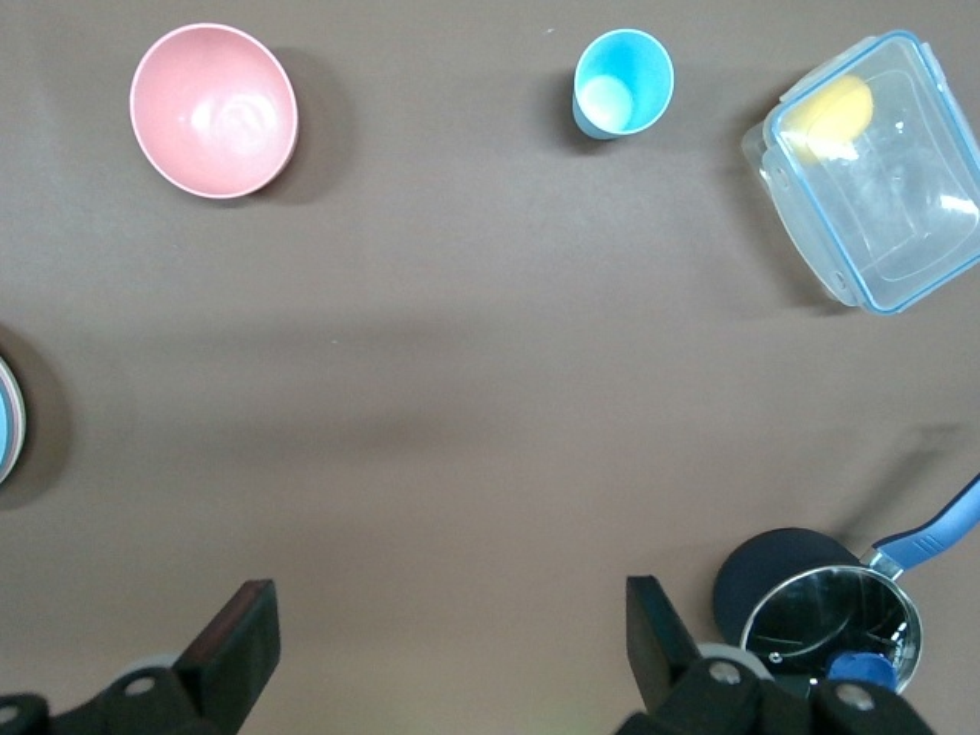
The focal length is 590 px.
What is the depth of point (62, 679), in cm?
63.3
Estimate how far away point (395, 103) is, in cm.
53.2
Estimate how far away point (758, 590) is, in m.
0.56
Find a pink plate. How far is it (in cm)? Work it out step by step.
Position in the image: (212, 100)
Opposite edges: (156, 168), (271, 54)
Size in pixels = sqrt((271 - 156)^2 + (168 - 54)^2) = 162 px
Real size ≈ 13.6 cm
Depth = focal length * real size / size in pixels = 590 * 13.6 / 162 = 49.5 cm
